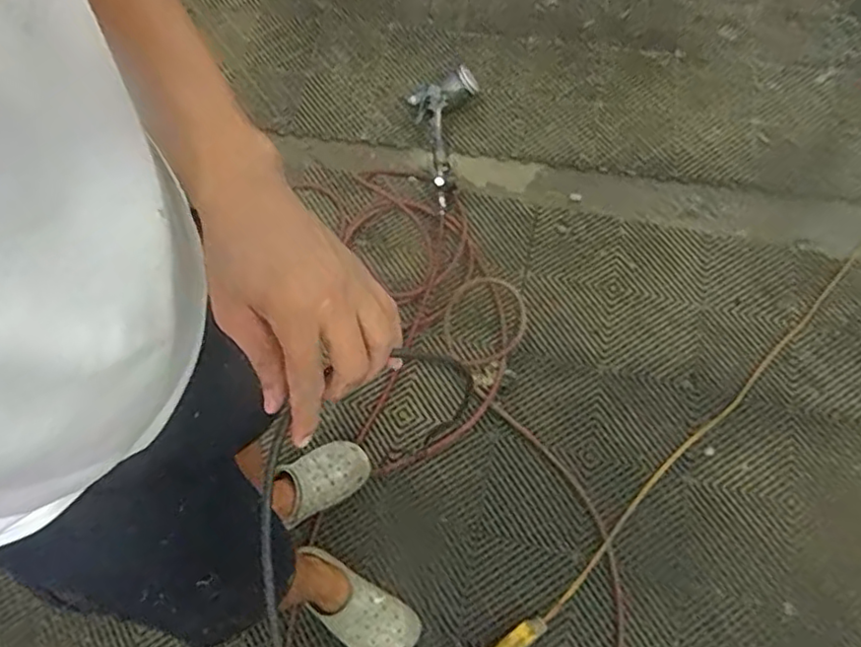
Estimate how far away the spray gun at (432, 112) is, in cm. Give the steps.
Edge pixels: (410, 94), (445, 211)
Real size ≈ 30.7 cm
Apparent size = √((445 - 410)² + (211 - 94)²) = 122 px
Focal length ≈ 650 px
Distance = focal length × real size / apparent size = 650 × 30.7 / 122 = 163.6 cm
